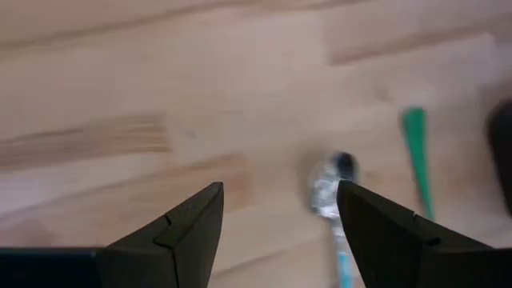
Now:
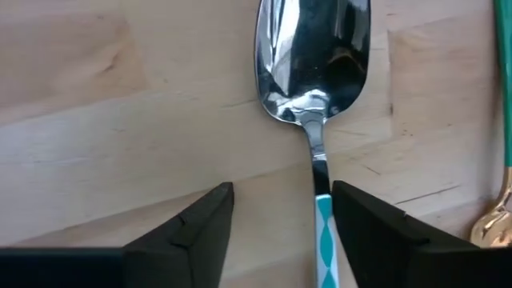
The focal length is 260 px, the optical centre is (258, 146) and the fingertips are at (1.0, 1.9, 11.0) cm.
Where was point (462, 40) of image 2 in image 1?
[398, 173]
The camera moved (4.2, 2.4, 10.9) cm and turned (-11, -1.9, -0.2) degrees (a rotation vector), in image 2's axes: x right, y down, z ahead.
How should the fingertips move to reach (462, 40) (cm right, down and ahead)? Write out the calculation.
Same point in image 1: (398, 173)
Lens distortion: small
Without the rotation = (398, 173) rotated by (11, 1.9, 0.2) degrees = (409, 123)
Parallax in y = 123 - 40 = 83 px
Pixels from centre = 123 - 146 = -23 px
Depth = (focal length · move down - pixels from centre · move ahead) / parallax = (260 · 2.4 - (-23) · 10.9) / 83 = (624 - (-250.7)) / 83 = 874.7 / 83 = 10.5 cm
Right of the camera = (x - centre x) · depth / focal length = (462 - 258) · 10.5 / 260 = 8.2 cm
Down from the camera = (y - centre y) · depth / focal length = (40 - 146) · 10.5 / 260 = -4.3 cm
Offset = (right, down, depth) - fingertips = (8.2, -4.3, 10.5) - (1.0, 1.9, 11.0) = (7.2, -6.2, -0.5) cm
Would closing now pinch that exact spot? no
